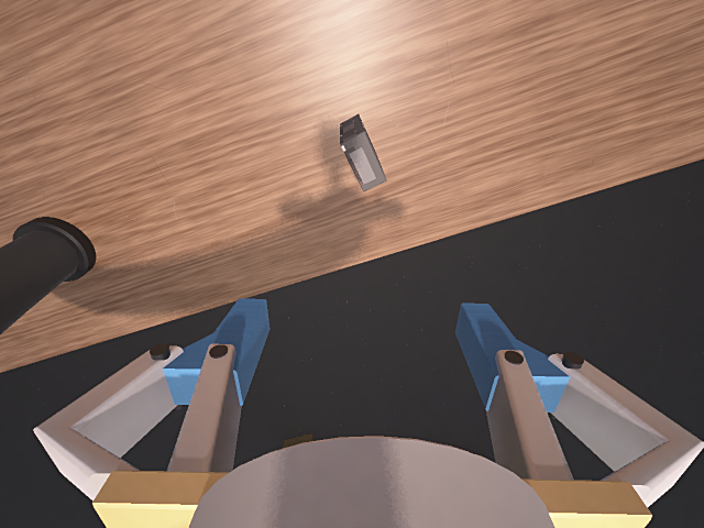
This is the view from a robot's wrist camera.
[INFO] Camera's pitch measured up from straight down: 31 degrees
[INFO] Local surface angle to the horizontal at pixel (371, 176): 0 degrees
